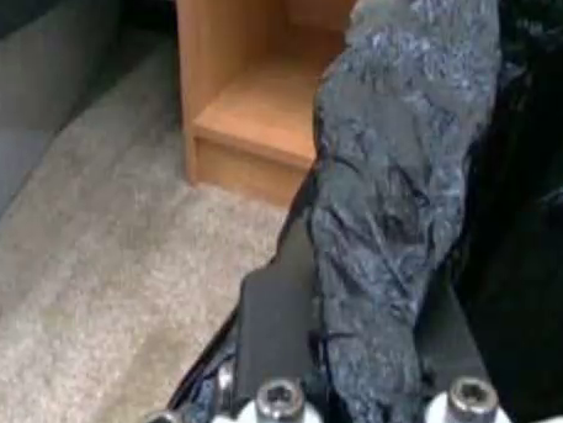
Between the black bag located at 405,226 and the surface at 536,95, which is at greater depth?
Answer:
surface at 536,95
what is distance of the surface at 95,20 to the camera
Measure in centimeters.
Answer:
93.6
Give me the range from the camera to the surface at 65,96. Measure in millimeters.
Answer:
849
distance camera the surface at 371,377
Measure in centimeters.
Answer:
9.5
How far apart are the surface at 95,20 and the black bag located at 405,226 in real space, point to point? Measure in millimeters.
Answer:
912
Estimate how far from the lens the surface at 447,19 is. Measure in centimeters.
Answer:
12.4
